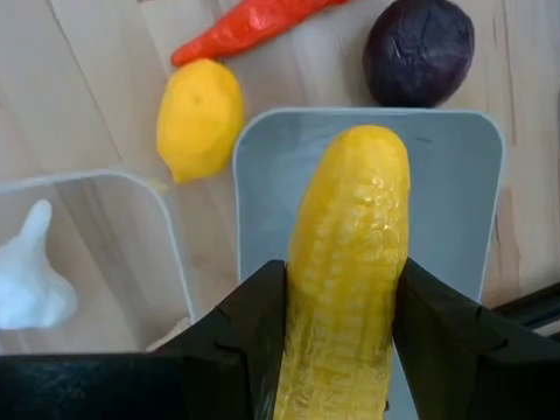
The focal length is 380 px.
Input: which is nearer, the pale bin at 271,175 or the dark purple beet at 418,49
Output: the dark purple beet
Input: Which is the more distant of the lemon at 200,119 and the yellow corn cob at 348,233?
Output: the lemon
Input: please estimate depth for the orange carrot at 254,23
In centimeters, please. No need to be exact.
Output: 21 centimeters
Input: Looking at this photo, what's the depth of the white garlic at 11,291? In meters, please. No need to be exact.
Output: 0.20 meters
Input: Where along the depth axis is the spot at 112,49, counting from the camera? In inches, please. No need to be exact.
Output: 9 inches
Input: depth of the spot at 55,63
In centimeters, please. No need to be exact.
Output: 22 centimeters
